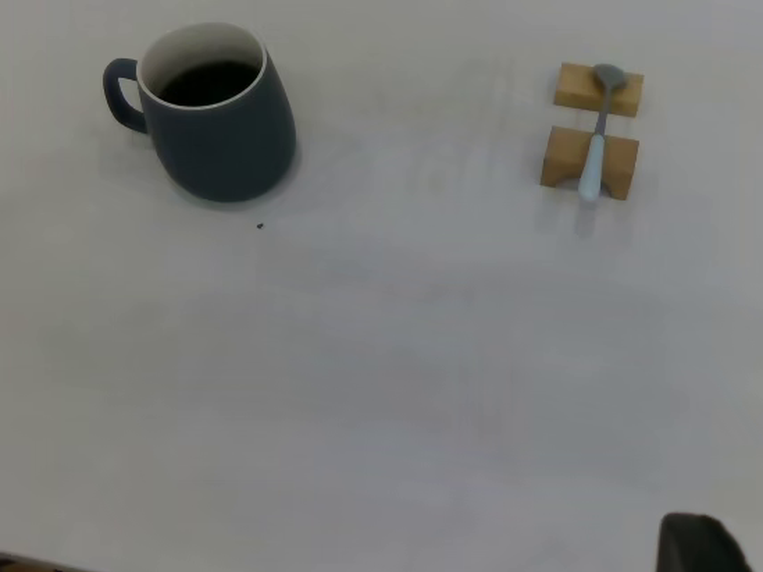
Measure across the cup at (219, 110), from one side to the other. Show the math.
True span: about 9.1 cm
Edges: (153, 144), (280, 80)
Span in pixels = sqrt((280 - 153)^2 + (144 - 80)^2) = 142 px
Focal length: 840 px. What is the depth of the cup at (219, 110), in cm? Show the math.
Distance = focal length * true span / span in pixels = 840 * 9.1 / 142 = 53.8 cm
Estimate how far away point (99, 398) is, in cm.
50.8
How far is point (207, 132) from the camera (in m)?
0.521
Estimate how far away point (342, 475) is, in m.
0.484
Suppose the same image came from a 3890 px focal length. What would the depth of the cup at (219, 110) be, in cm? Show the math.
Distance = focal length * true span / span in pixels = 3890 * 9.1 / 142 = 249.3 cm
